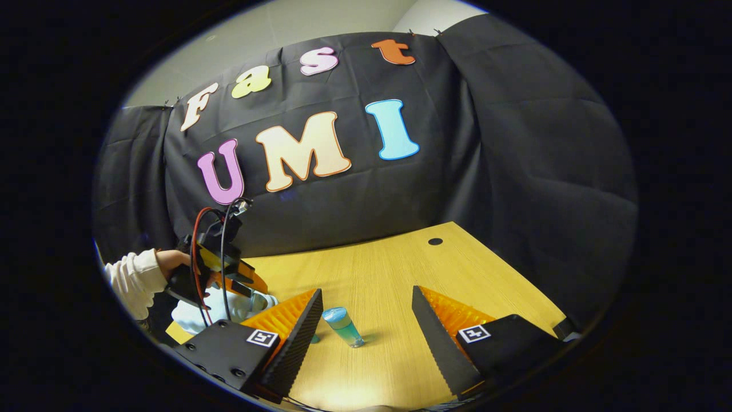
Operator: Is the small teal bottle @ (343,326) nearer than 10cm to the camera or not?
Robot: No.
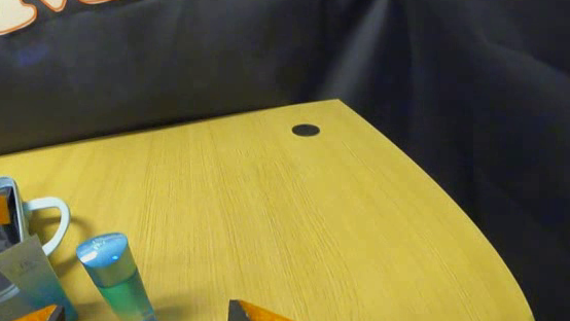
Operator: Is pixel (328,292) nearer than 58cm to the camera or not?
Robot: Yes.
